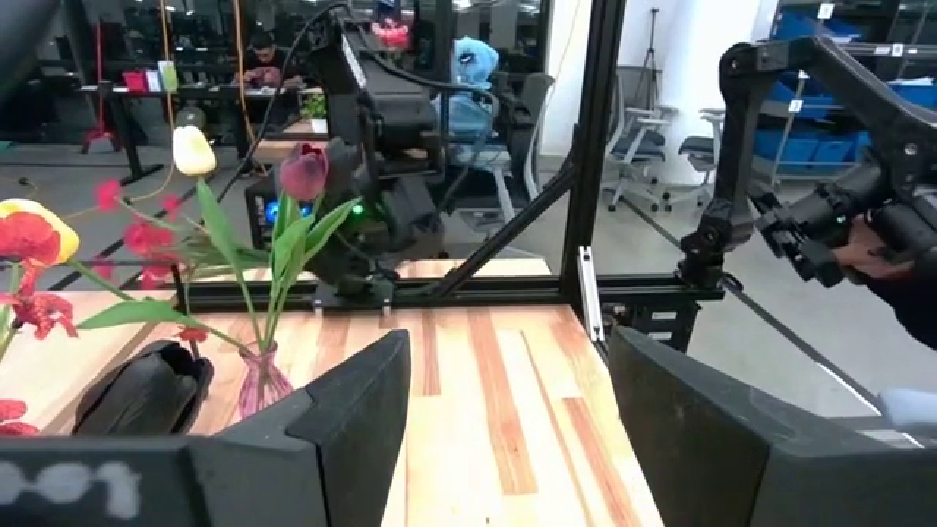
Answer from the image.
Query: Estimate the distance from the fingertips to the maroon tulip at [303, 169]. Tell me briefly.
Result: About 328 millimeters straight-line.
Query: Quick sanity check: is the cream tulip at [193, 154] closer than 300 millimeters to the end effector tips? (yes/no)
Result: No.
